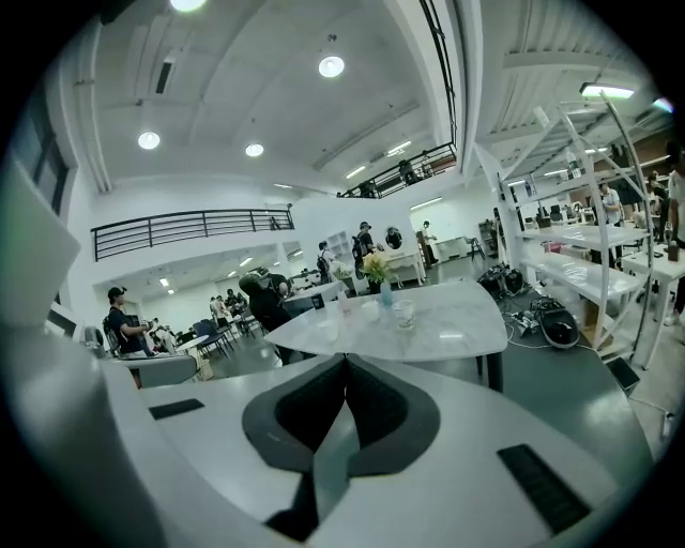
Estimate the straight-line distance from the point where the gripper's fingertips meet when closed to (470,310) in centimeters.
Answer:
58.8

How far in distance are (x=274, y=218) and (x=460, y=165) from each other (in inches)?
237.57

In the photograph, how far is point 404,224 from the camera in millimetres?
3797

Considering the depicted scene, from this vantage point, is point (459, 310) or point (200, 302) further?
point (200, 302)

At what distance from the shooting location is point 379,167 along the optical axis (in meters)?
5.393

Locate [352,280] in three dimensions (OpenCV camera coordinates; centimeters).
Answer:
(16.3, 10.8, 432.9)

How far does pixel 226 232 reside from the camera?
12.651 ft

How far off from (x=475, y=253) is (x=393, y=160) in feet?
14.218

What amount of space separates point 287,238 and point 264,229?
33.23 inches

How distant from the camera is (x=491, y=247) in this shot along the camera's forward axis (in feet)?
12.840

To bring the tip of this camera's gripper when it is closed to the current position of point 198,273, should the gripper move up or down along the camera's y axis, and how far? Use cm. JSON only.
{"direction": "up", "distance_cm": 15.6}

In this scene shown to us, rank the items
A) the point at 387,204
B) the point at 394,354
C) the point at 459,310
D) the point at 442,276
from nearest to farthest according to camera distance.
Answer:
the point at 394,354, the point at 459,310, the point at 442,276, the point at 387,204

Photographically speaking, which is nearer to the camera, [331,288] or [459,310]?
[459,310]

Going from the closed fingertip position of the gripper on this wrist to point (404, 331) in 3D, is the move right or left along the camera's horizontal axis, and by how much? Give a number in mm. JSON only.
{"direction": "right", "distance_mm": 209}

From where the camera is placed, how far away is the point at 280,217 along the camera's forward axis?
547.0 centimetres

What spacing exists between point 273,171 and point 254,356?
592.5 centimetres

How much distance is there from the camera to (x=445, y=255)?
487.0cm

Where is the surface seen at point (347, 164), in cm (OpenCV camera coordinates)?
(2.7, -460.4, 581.4)

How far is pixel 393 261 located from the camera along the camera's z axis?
364.0cm

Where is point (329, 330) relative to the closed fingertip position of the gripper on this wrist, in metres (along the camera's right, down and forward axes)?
(-0.078, 0.205, 0.651)

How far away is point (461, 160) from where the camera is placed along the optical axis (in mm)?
3009

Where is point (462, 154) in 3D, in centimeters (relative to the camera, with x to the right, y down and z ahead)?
(270.0, -284.8, 273.1)

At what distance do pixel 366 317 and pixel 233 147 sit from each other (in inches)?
242.51

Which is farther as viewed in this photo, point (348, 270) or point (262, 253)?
point (262, 253)

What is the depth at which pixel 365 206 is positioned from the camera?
4.168 meters

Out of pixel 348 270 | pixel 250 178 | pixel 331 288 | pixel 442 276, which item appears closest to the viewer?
pixel 348 270

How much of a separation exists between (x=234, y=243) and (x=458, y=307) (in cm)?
513.2
